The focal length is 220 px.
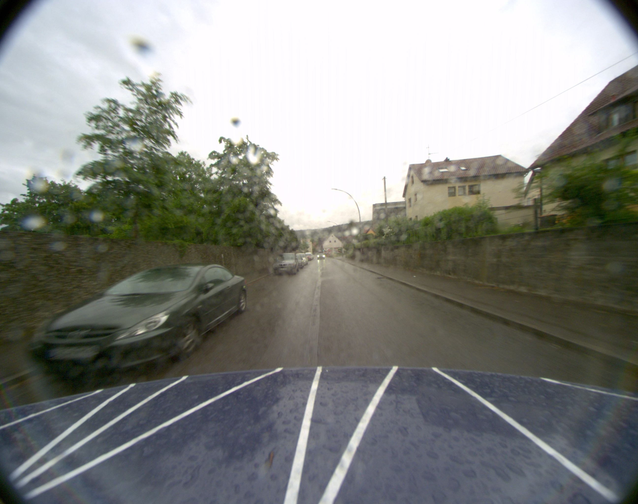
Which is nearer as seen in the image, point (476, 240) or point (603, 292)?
point (603, 292)

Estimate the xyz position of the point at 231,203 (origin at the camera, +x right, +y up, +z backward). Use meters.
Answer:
(-6.82, 3.89, -17.30)

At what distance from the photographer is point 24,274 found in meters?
4.76

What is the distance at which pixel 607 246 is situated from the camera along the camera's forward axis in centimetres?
450

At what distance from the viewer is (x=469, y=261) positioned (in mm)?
8758

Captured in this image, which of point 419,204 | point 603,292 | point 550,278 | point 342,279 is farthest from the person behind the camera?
point 419,204

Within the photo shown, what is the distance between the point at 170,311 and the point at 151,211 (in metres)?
6.95

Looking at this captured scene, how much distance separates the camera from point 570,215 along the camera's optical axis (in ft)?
18.6

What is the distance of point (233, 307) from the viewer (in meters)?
5.40

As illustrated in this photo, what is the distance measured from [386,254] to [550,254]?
46.8 ft

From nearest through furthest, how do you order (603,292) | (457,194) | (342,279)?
(603,292) < (342,279) < (457,194)

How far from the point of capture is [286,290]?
33.3 ft

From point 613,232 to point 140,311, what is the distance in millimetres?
9230

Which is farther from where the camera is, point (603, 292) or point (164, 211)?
point (164, 211)

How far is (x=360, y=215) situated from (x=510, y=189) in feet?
53.7

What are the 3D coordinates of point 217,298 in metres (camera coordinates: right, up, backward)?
(-2.10, -0.90, -4.58)

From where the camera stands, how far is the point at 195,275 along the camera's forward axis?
4.43 meters

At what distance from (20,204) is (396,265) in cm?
4682

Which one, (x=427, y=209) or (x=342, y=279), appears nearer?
(x=342, y=279)

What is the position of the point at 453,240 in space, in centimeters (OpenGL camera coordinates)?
(615, 63, -1036)

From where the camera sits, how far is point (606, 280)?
4504 millimetres

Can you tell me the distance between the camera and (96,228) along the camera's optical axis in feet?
56.5

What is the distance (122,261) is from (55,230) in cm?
3518
